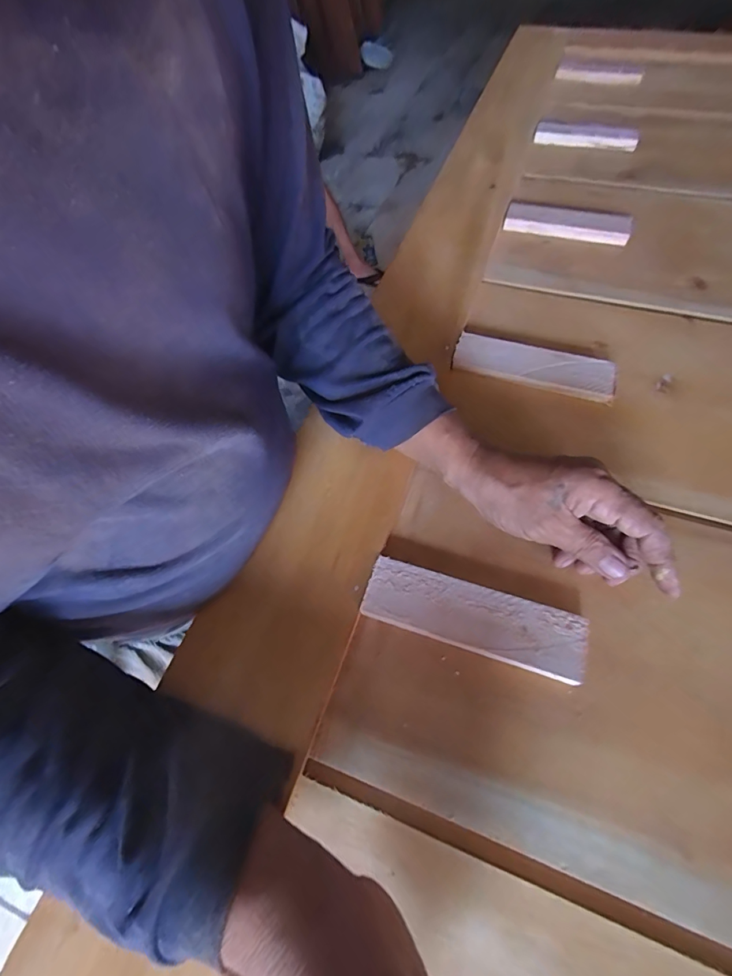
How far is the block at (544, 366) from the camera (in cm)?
43.7
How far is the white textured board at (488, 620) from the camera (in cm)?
30.8
